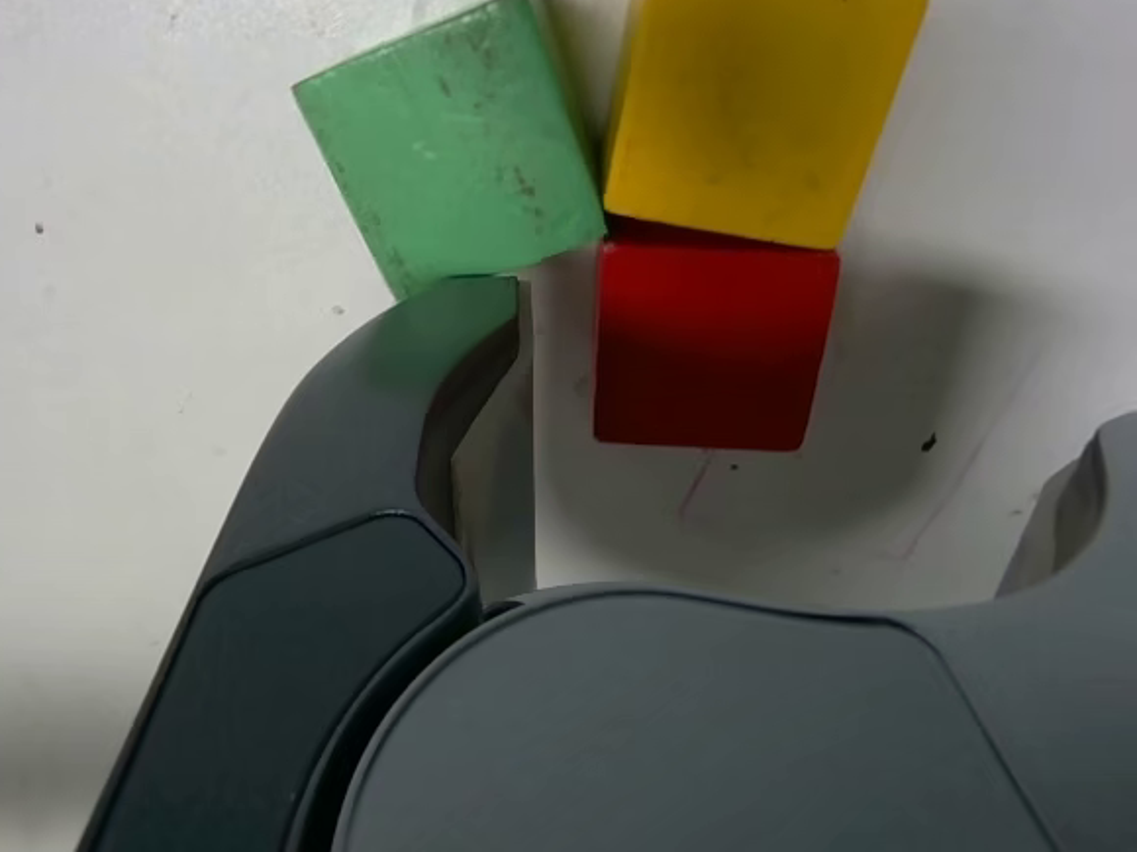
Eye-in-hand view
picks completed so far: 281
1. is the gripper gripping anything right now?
no, its jaws are open and nothing is gripped, though the left finger is right by the green block and may be touching it.
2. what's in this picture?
a grey gripper is open over a scuffed white surface with a green, a yellow and a red block bunched together in front of it.
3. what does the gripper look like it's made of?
it looks like smooth grey plastic or painted metal.
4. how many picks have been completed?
281 picks have been completed so far.
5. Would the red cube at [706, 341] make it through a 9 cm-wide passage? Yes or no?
Yes
